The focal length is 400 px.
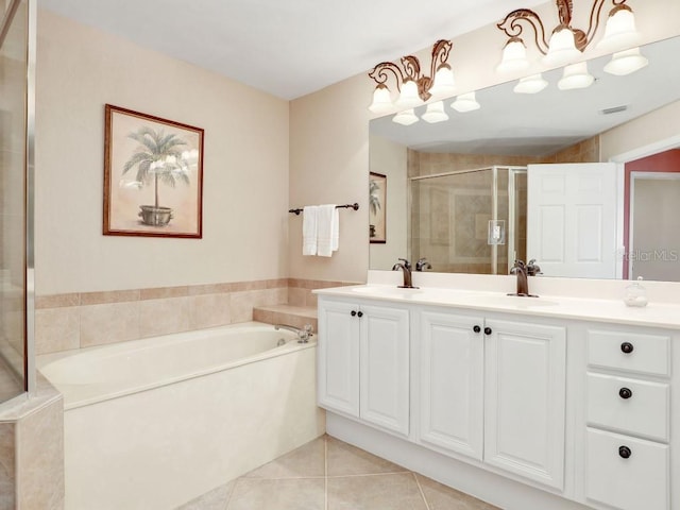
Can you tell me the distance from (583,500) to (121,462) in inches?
70.9

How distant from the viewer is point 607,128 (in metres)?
1.89

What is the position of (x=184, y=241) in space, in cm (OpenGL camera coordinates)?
(-106, 9, -269)

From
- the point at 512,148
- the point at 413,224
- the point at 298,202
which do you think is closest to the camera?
the point at 512,148

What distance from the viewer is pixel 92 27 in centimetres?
225

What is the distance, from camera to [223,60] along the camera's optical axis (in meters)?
2.66

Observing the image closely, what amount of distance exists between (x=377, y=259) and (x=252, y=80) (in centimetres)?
164

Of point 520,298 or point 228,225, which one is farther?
point 228,225

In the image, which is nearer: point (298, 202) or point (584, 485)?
point (584, 485)

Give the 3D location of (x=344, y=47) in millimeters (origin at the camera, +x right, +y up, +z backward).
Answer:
(30, 1307, -2488)

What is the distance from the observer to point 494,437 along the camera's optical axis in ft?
5.55

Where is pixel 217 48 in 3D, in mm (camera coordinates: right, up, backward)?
(-777, 1309, -2506)

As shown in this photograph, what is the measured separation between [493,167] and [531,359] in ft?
3.66

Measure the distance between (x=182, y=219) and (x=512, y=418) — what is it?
2246 millimetres

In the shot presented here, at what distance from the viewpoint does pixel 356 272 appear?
9.50ft

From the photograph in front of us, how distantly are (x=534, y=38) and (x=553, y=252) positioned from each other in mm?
1101

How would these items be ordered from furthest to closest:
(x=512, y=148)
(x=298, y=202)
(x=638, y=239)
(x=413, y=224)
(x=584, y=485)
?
(x=298, y=202) > (x=413, y=224) > (x=512, y=148) > (x=638, y=239) > (x=584, y=485)

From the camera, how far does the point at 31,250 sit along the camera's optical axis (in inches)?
52.1

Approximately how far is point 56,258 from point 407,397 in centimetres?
200

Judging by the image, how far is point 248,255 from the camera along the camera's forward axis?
3.08m

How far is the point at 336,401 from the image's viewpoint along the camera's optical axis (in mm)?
2312

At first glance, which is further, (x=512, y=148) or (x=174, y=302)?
(x=174, y=302)

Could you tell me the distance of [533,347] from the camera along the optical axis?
159cm
